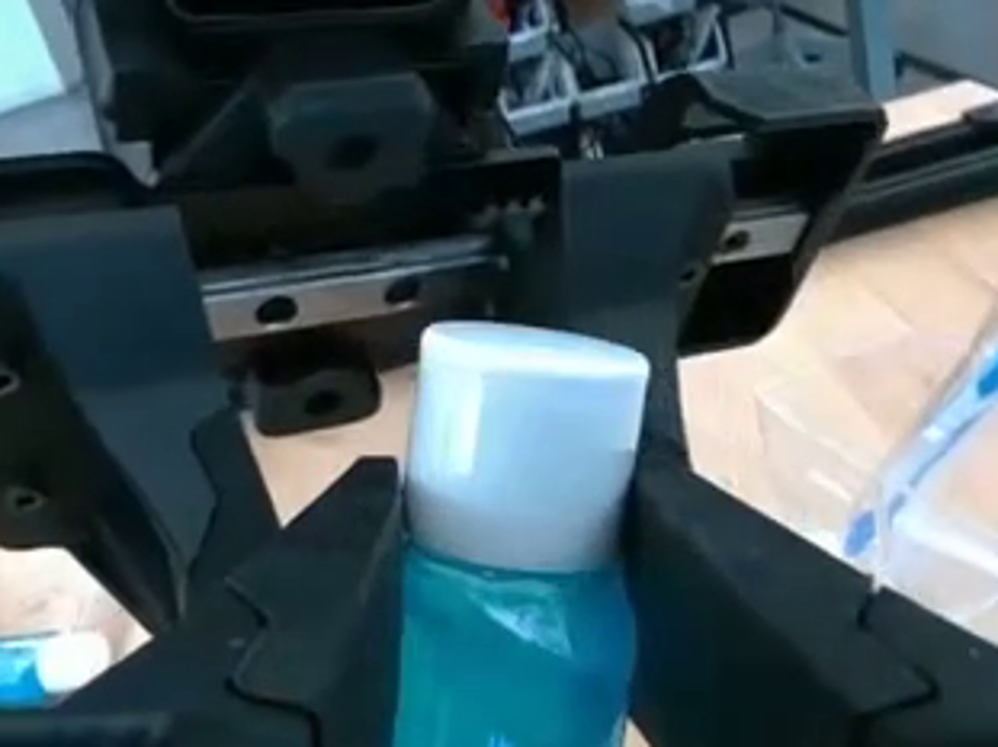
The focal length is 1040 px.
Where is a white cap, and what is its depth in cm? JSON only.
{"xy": [527, 411], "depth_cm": 9.2}
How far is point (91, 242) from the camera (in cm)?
11.9
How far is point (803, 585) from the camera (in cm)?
7.5
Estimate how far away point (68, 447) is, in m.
0.132
